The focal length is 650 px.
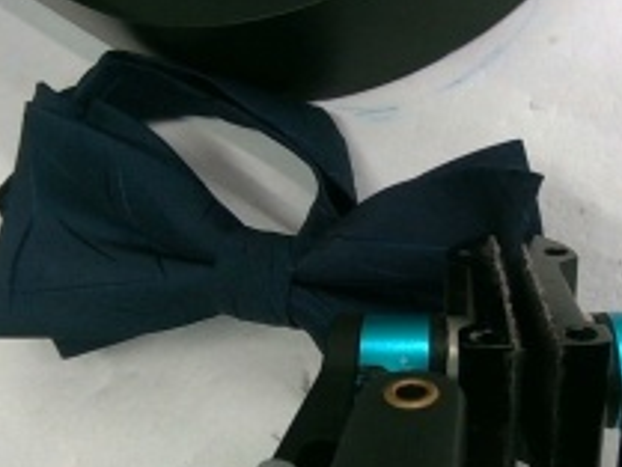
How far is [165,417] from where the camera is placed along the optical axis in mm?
143

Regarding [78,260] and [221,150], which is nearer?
[78,260]

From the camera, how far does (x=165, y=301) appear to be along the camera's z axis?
0.13 m

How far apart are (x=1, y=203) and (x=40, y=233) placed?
5.5 centimetres

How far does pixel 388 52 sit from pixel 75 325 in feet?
0.28

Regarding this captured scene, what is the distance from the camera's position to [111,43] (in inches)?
6.77

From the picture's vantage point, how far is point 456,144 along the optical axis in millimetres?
136

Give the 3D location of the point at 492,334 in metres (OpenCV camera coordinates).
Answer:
(0.023, 0.013, 0.078)

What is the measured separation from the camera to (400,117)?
5.68 inches

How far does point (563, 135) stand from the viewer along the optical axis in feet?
0.41

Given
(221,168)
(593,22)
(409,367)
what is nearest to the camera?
(409,367)

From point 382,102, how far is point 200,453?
0.278 ft

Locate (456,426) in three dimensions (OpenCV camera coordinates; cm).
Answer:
(1.4, 1.9, 6.0)

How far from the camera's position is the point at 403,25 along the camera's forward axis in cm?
13.2

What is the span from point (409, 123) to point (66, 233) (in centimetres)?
7.2

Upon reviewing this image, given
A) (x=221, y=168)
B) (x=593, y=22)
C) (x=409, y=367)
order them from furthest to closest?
(x=221, y=168)
(x=593, y=22)
(x=409, y=367)

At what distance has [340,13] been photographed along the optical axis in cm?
12.6

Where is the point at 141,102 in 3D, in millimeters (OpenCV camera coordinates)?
(-38, -31, 164)

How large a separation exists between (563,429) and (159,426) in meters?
0.10

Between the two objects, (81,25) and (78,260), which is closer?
(78,260)

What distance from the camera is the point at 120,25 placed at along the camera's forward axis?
14.9 cm

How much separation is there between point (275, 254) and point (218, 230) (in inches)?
0.57

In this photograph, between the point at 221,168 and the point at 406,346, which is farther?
the point at 221,168
